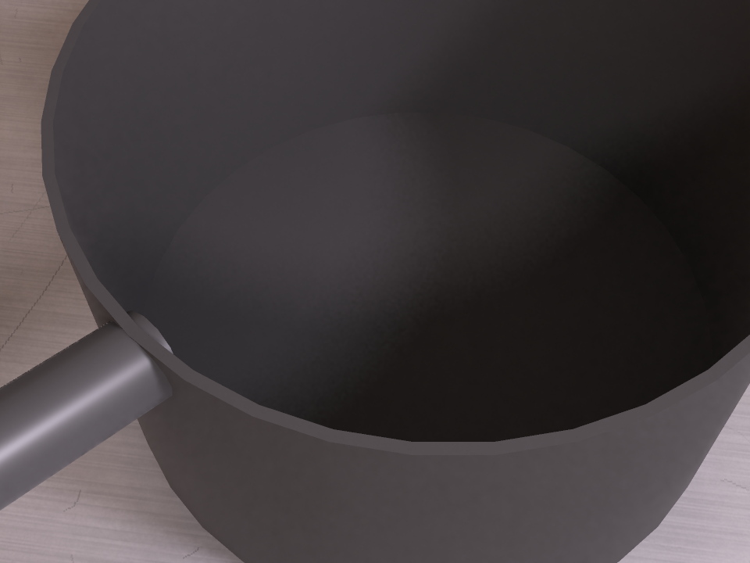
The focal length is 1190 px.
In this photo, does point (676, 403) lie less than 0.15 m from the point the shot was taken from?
Nope
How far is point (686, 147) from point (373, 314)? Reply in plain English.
Approximately 0.115 m.
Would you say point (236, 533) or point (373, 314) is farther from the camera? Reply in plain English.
Point (373, 314).
